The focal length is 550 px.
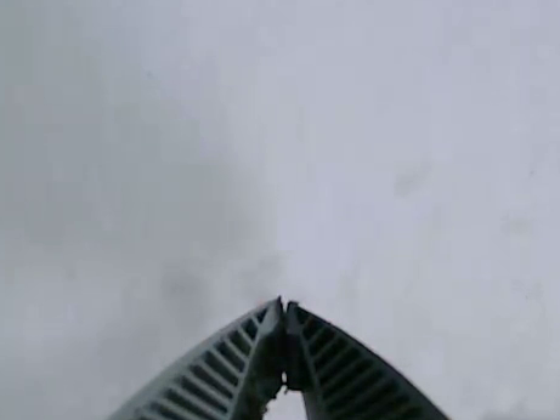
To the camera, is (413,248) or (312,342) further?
(413,248)

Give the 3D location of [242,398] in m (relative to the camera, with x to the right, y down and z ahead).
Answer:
(-0.006, 0.033, 0.095)

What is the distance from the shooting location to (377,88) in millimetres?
140

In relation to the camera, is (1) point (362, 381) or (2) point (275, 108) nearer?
(1) point (362, 381)

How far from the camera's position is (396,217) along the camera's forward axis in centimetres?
14.1

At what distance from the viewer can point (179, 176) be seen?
14.2cm

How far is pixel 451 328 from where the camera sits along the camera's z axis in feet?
0.465

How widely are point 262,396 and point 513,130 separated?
0.092m

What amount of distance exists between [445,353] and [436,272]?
22mm

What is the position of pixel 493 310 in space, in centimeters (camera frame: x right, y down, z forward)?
(5.6, 2.6, 14.1)

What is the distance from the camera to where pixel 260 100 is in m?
0.141

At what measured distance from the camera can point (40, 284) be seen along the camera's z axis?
145mm

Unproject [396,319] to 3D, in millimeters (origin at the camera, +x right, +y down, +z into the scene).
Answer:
(31, 29, 142)

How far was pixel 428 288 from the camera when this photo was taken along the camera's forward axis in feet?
0.464

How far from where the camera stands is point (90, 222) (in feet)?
0.471

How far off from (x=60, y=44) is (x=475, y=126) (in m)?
0.107

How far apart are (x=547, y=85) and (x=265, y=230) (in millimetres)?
82

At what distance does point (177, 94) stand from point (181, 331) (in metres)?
0.061

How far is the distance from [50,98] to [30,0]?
2.4 cm

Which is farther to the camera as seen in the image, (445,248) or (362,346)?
(445,248)

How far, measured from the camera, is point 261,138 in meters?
0.141
